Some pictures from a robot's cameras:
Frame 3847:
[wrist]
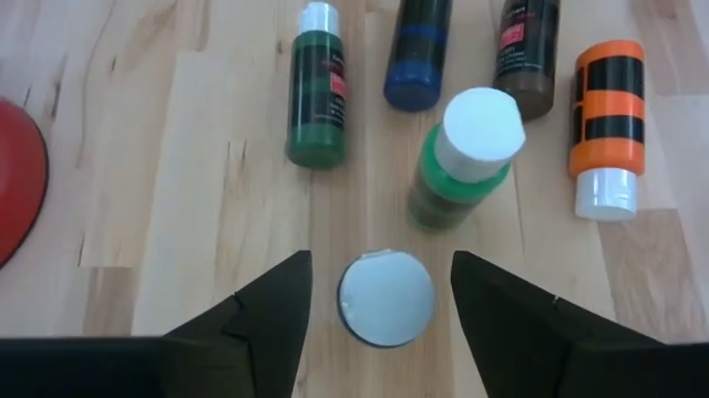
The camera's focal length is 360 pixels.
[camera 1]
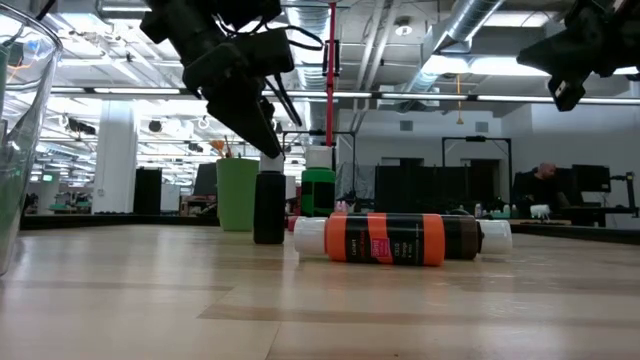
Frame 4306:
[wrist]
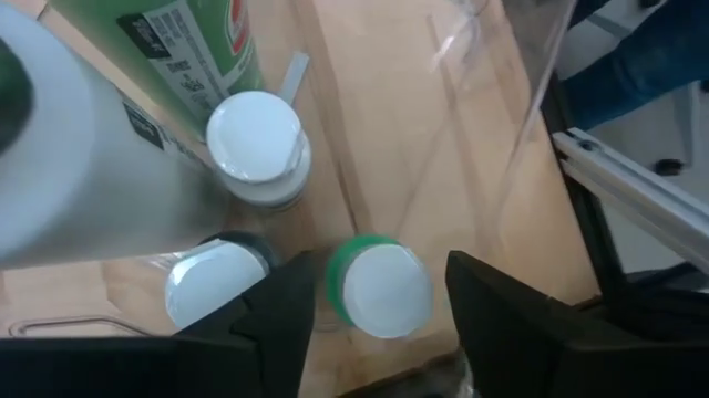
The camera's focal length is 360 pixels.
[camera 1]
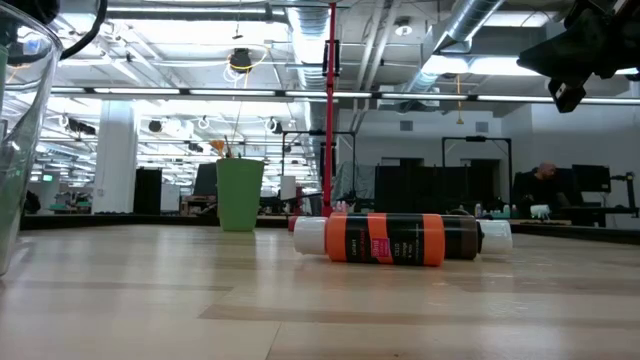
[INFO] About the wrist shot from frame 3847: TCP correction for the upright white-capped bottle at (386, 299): Left by 0.2 centimeters and down by 0.5 centimeters
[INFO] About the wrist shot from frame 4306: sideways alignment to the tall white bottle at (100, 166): Left by 5.9 centimeters
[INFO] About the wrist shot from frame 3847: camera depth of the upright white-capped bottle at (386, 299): 10.1 centimeters
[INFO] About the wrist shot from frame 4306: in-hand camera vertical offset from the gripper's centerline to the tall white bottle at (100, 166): Up by 3.9 centimeters
